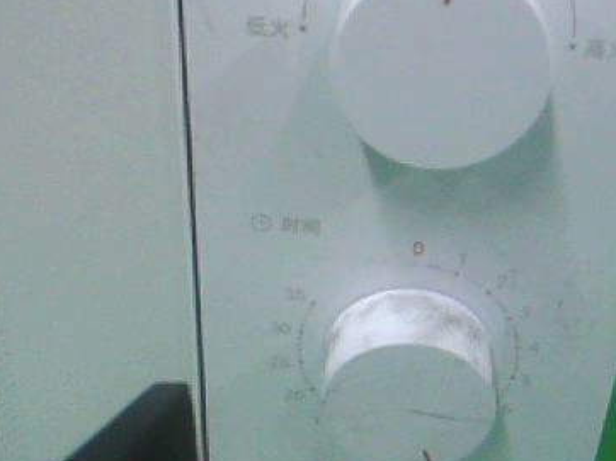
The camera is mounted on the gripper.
What depth does the camera see point (102,184) at, in inches? 6.8
Quick check: how far is the shut door @ (11,172) from point (177,404), in inches? 3.3
How much is the distance from point (371,329) to point (162,242), in inches? 1.8
